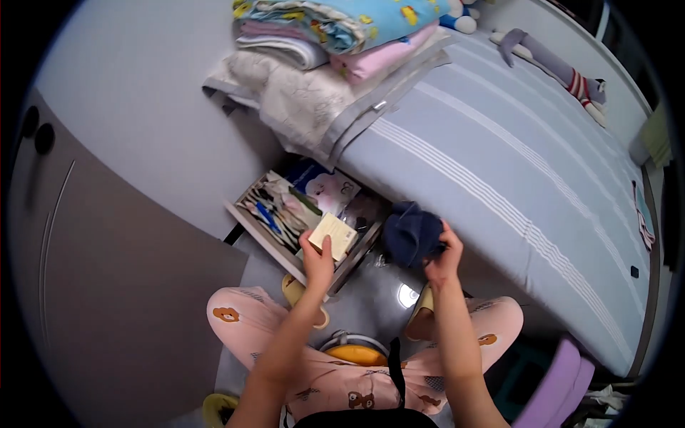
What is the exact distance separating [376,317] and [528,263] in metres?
0.599

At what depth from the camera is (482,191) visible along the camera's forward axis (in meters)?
0.414

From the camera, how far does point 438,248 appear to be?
1.154 feet

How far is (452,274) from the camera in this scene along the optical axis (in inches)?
13.23

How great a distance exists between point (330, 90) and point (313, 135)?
107mm

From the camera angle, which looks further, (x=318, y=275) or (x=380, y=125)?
(x=380, y=125)

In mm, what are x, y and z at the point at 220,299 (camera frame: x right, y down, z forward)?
(-264, 181, 397)

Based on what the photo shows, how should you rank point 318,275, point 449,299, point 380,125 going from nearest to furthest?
1. point 449,299
2. point 318,275
3. point 380,125

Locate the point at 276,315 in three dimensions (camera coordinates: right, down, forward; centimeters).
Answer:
(-15.7, 23.9, 47.3)

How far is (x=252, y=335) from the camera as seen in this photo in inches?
14.80

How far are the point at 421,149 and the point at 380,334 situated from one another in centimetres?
66.4

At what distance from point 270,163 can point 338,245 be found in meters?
0.478

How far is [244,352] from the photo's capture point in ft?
1.200

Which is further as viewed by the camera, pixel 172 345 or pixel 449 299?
pixel 172 345

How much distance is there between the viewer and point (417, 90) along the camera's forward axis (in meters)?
0.545

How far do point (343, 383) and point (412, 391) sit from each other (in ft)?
0.520

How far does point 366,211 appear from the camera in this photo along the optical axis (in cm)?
70.7

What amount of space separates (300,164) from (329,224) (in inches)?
15.11

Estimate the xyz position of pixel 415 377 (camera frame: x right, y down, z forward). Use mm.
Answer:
(163, 362, 374)

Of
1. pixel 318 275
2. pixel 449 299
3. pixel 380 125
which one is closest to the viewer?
pixel 449 299

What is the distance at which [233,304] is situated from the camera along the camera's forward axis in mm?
402

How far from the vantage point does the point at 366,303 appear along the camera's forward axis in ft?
2.743
